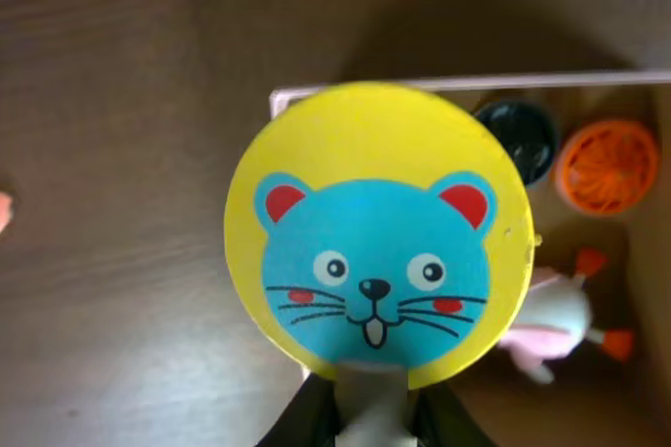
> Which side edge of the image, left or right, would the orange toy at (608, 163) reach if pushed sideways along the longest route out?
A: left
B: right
A
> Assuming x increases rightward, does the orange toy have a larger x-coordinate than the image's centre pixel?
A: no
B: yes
B
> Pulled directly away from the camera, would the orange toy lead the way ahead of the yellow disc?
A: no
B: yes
B
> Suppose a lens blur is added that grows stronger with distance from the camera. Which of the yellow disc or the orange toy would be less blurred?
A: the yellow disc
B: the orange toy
A
